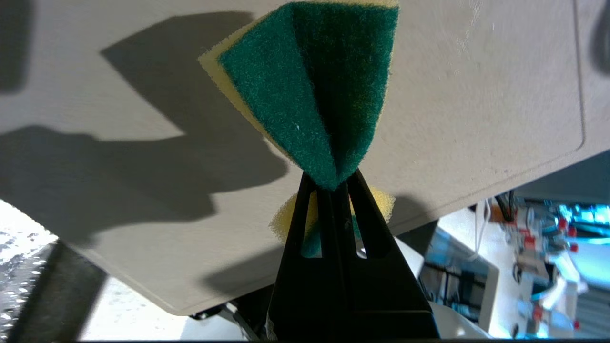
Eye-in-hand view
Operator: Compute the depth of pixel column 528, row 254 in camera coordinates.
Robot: 123.6 cm
